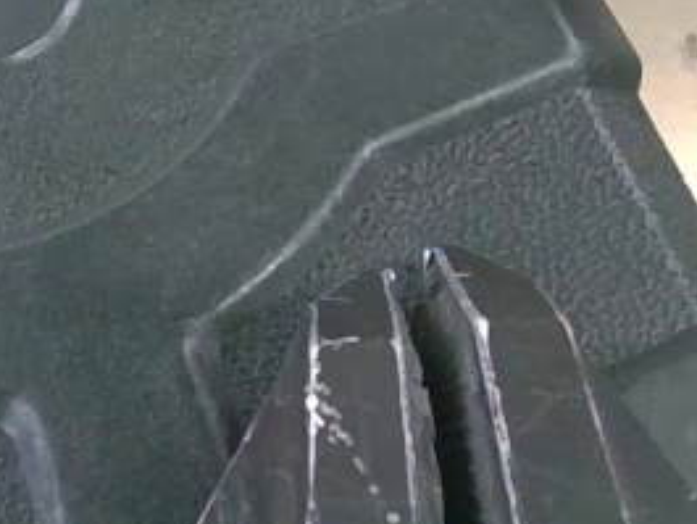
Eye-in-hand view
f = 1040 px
Given the spot at (608, 251) and the spot at (22, 470), the farther one from the lens is the spot at (608, 251).
Out of the spot at (508, 140) and the spot at (43, 477), closest to the camera is the spot at (43, 477).
From where the picture was taken, the spot at (169, 330) is about 99 mm away.
Judging by eye, the spot at (608, 206) is 115 mm from the camera.
